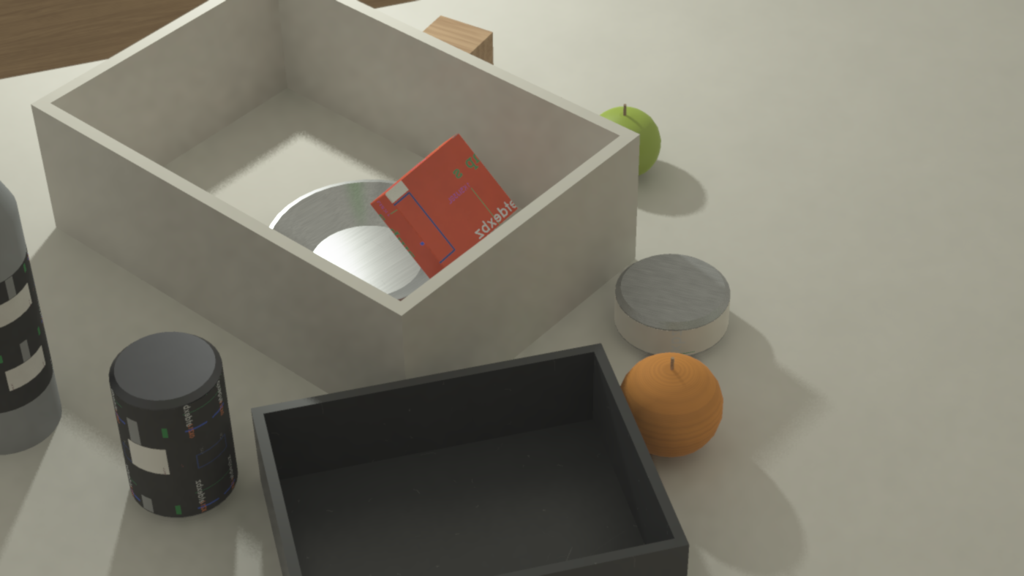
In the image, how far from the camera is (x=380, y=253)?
1.56 meters

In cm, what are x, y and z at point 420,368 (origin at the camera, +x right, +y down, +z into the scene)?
(-6.3, 5.5, 138.6)

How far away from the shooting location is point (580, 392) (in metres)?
1.41

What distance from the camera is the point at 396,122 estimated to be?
1663 mm

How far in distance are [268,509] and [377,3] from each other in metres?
1.92

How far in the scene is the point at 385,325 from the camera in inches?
53.47

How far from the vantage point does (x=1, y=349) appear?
1355 millimetres

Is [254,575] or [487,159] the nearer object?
[254,575]

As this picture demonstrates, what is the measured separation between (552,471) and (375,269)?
250mm

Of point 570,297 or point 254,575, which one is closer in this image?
point 254,575

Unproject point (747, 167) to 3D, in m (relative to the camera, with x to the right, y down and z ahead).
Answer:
(0.192, -0.098, 1.653)

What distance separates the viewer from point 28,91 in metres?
1.75

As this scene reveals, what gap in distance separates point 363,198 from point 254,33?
18.8 cm

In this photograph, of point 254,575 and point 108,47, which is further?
point 108,47

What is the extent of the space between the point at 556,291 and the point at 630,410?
174 millimetres

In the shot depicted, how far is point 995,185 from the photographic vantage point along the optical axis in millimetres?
1631

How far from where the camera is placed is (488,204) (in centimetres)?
152.0

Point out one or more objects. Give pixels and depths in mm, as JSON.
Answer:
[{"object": "box", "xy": [444, 205], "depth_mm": 1502}]
